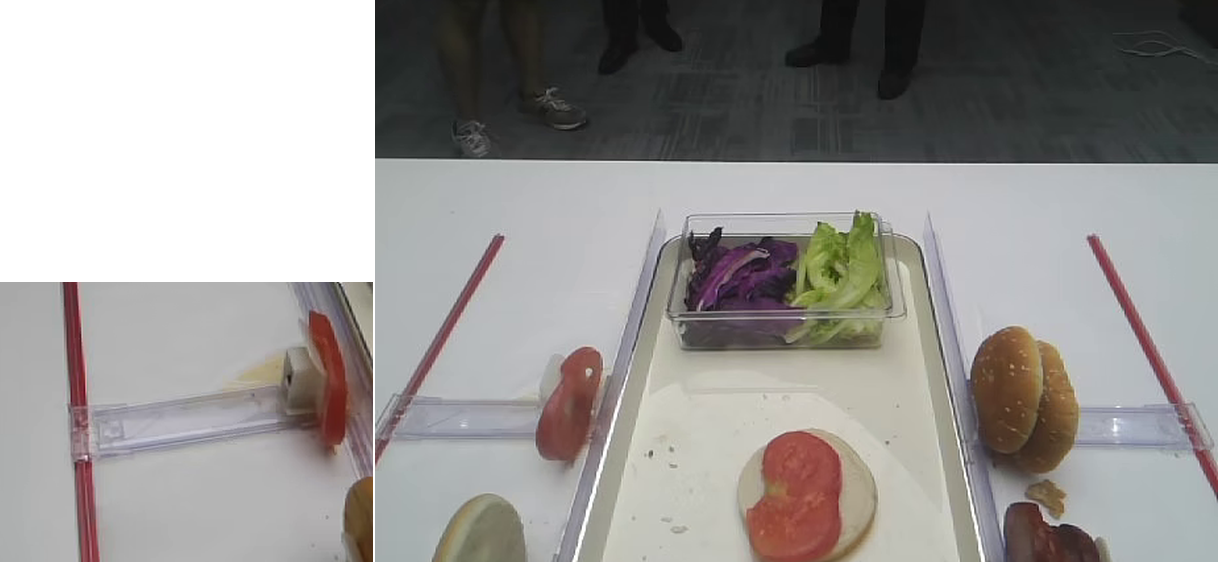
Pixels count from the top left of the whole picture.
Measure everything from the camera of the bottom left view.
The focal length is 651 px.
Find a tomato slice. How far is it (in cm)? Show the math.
Pixel: (328, 398)
Endpoints: (322, 314), (338, 446)
Size in pixels = sqrt((338 - 322)**2 + (446 - 314)**2) = 133 px
True size ~ 8.0 cm
Distance from the camera = focal length * true size / size in pixels = 651 * 8.0 / 133 = 39.2 cm
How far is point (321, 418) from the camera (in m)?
0.379
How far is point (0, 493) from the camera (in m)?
0.387
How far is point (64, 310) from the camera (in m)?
0.471
